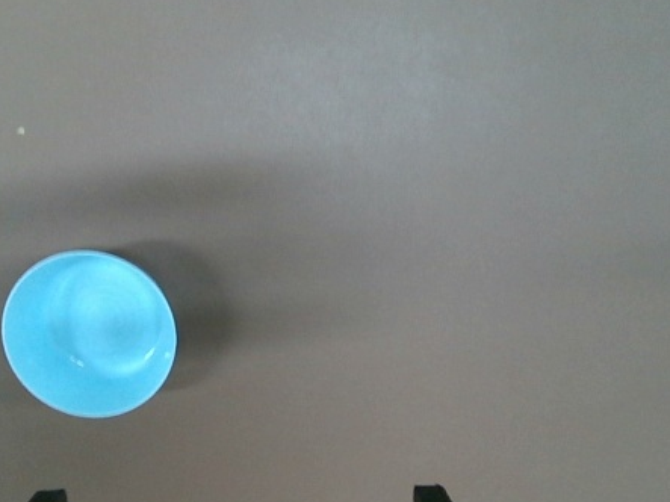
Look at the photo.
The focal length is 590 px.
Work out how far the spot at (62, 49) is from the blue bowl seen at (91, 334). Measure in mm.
206 mm.
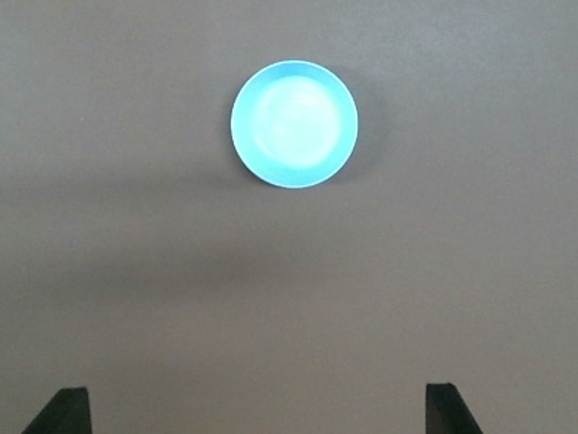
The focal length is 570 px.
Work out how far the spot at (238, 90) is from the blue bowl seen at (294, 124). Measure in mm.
67 mm.
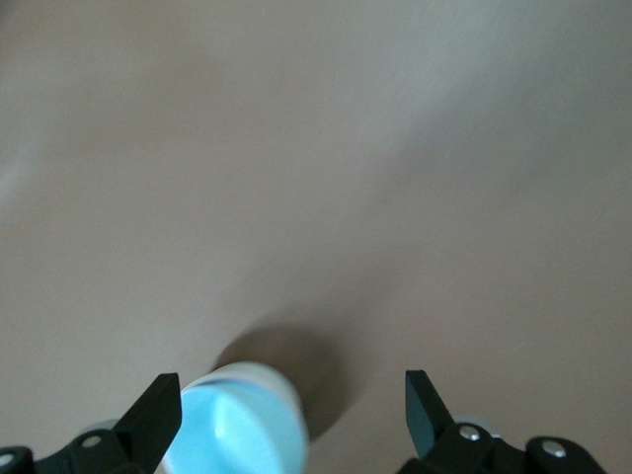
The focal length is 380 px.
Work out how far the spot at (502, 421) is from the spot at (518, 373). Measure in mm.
45 mm.
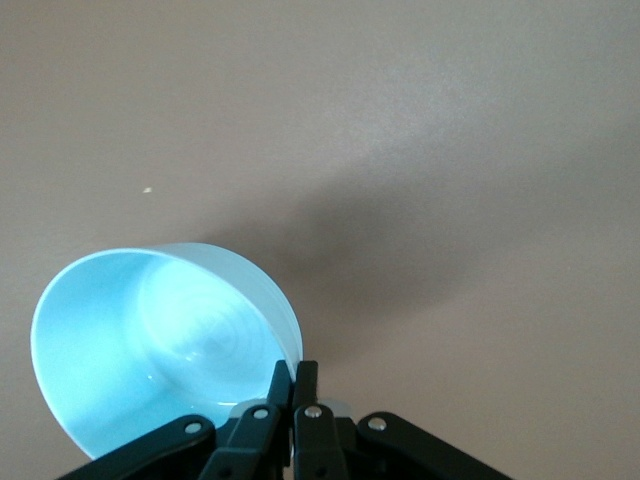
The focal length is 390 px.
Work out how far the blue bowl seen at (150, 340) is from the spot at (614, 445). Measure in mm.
354 mm.
